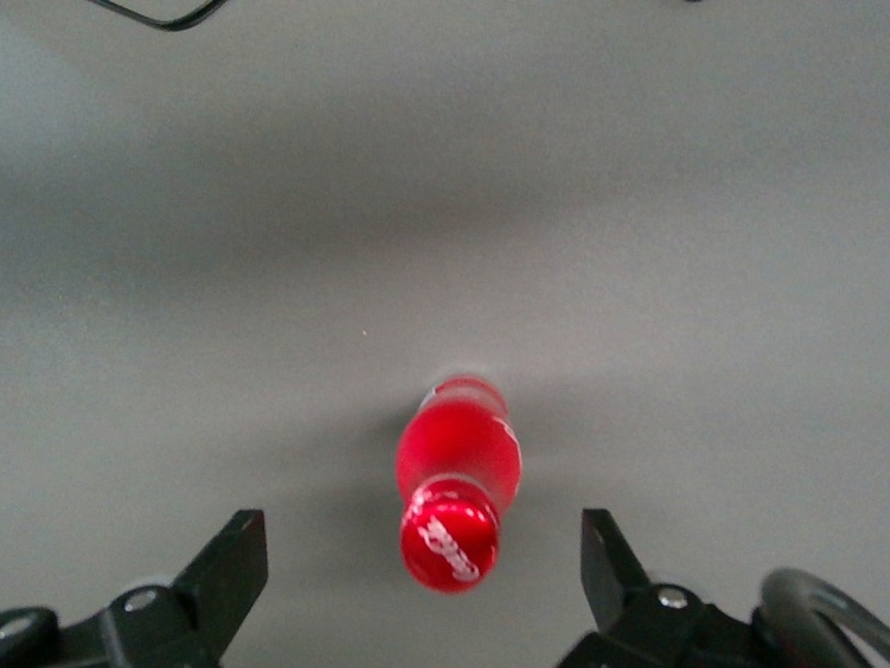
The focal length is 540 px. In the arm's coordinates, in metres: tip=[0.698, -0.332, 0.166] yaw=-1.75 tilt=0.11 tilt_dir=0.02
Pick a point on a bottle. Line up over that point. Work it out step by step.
Bottle: pixel (440, 525)
Spot straight below the gripper: (417, 519)
Offset right in the picture ≈ 0.008 m
Offset up in the picture ≈ 0.005 m
Picture right, in the arm's axes = (cos(yaw), sin(yaw)) = (cos(-1.75), sin(-1.75)) = (-0.178, -0.984)
Picture up, in the arm's axes = (-sin(yaw), cos(yaw)) = (0.984, -0.178)
Move = offset right × picture right + offset up × picture up = 0.008 × (-0.178, -0.984) + 0.005 × (0.984, -0.178) = (0.003, -0.009) m
Target = tip + move = (0.698, -0.332) + (0.003, -0.009) = (0.701, -0.341) m
Length of the move = √(0.003² + (-0.009)²) = 0.009 m
Lined up already (within 0.02 m)? 0.009 < 0.02, so yes
